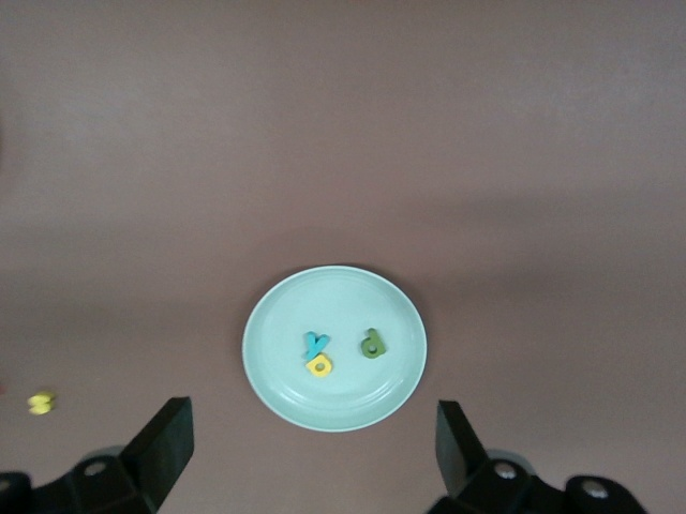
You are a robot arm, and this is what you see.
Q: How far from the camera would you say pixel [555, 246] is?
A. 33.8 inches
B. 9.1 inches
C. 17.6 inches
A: C
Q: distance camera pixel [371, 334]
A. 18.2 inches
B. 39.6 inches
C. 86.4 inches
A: A
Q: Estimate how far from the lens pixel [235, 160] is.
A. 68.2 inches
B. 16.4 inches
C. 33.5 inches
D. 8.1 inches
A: B
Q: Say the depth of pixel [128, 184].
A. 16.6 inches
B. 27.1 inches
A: A
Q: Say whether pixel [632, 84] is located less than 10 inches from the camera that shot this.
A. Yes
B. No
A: B
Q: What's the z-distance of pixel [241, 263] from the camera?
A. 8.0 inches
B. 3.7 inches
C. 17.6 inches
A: C
